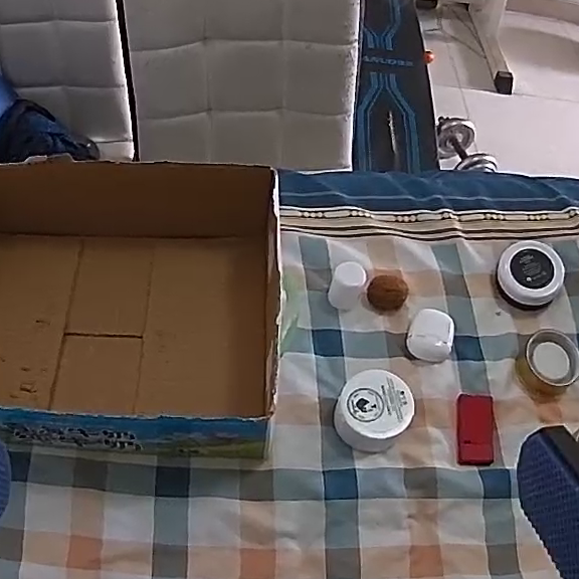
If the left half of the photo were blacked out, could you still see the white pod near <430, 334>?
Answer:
Yes
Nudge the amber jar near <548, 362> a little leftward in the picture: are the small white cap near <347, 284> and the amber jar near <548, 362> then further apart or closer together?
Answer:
Closer together
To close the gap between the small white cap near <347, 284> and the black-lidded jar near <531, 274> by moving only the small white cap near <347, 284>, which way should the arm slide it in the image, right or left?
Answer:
Right
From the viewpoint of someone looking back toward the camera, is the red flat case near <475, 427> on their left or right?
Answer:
Left
